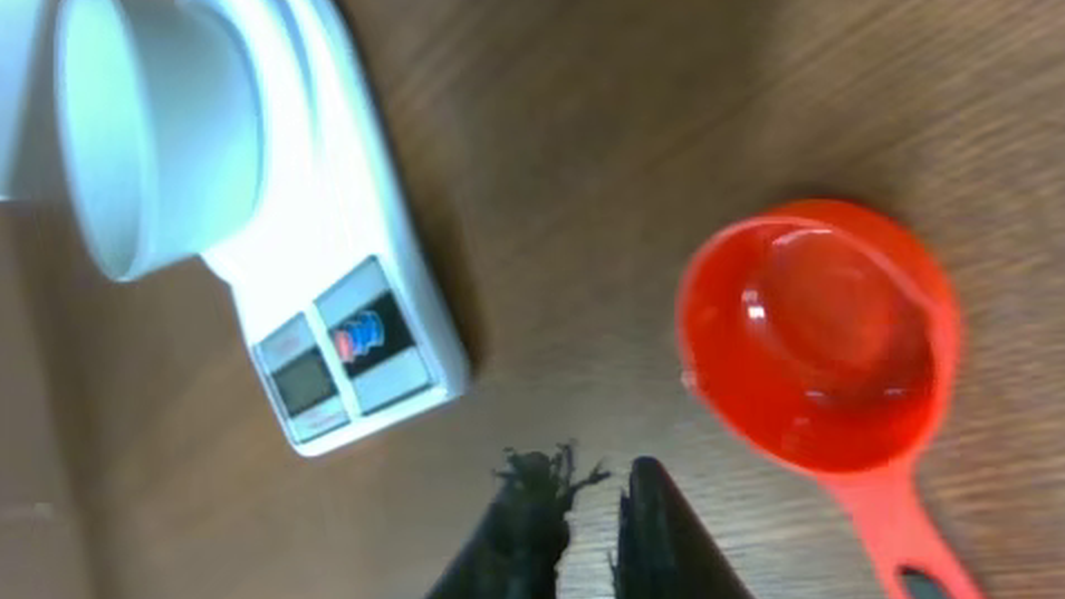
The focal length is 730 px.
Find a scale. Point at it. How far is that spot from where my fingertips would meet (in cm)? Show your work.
Where the fingertips would meet: pixel (595, 491), depth ≈ 9.5 cm
Scale: pixel (347, 327), depth ≈ 30.4 cm
Ahead = object depth - fingertip depth = 30.4 - 9.5 = 20.9 cm
Right of the fingertips ≈ -10.5 cm
Down from the fingertips ≈ 0.8 cm
Distance = √(ahead² + right² + down²) = √(20.9² + (-10.5)² + 0.8²) = 23.4 cm
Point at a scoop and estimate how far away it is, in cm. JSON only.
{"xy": [818, 318], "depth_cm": 17.2}
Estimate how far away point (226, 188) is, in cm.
27.9
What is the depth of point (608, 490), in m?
0.237
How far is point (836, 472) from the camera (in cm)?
15.2
